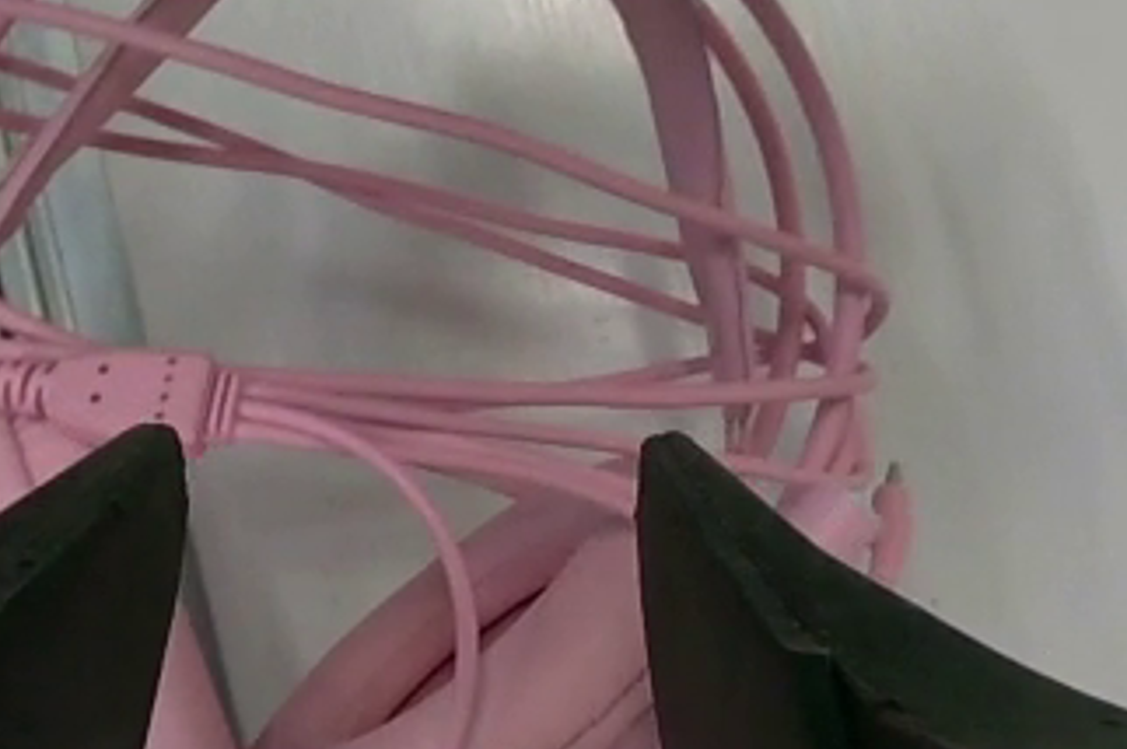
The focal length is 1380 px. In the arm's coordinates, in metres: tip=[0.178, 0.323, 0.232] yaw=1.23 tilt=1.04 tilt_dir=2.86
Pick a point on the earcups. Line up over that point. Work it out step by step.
Earcups: at (498, 747)
Going straight down, the gripper lands at: (459, 472)
Gap right in the picture ≈ 0.006 m
Gap up in the picture ≈ -0.040 m
Picture right, in the arm's axes = (cos(yaw), sin(yaw)) = (cos(1.23), sin(1.23)) = (0.334, 0.942)
Picture up, in the arm's axes = (-sin(yaw), cos(yaw)) = (-0.942, 0.334)
Move = gap right · picture right + gap up · picture up = 0.006 · (0.334, 0.942) + (-0.040) · (-0.942, 0.334) = (0.040, -0.008) m
Target = tip + move = (0.178, 0.323) + (0.040, -0.008) = (0.218, 0.315) m
Distance to move = √(0.040² + (-0.008)²) = 0.041 m
Lined up before moving (within 0.02 m)? 0.041 ≥ 0.02, so no
